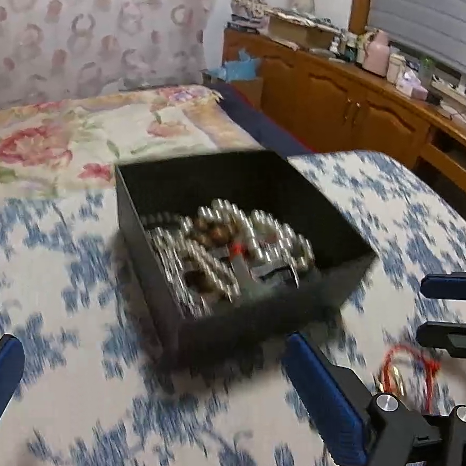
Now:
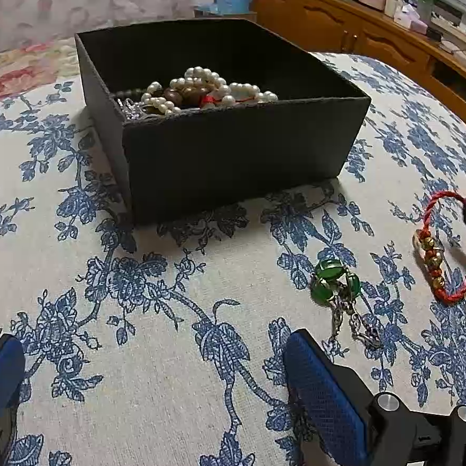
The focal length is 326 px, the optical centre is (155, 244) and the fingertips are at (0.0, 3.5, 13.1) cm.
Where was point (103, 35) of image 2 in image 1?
[141, 167]
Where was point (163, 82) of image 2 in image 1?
[192, 211]
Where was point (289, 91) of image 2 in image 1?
[306, 230]
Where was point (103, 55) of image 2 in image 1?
[138, 183]
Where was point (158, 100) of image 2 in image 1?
[193, 248]
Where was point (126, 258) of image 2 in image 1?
[166, 399]
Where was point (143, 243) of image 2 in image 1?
[179, 384]
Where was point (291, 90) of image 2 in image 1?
[308, 230]
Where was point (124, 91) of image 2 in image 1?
[154, 215]
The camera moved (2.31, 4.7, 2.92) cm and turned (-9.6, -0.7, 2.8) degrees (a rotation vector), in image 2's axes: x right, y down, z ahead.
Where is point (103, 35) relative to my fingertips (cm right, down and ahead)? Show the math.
Same point in image 1: (141, 167)
Lens distortion: too large to triangulate
Depth by eye ≈ 17.6 cm
Right of the camera ≈ -3.3 cm
Down from the camera ≈ -13.4 cm
From the fingertips = (right, down, depth) − fingertips = (-3.3, -13.4, 17.6) − (0.0, 3.5, 13.1) = (-3.3, -16.9, 4.5) cm
Between the fingers? no
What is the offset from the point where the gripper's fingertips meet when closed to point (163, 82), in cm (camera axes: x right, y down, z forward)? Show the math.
Same point in image 1: (192, 211)
Lens distortion: too large to triangulate
Depth by eye ≈ 21.3 cm
Right of the camera ≈ 0.6 cm
Down from the camera ≈ -11.6 cm
From the fingertips = (right, down, depth) − fingertips = (0.6, -11.6, 21.3) − (0.0, 3.5, 13.1) = (0.6, -15.1, 8.2) cm
Between the fingers? no
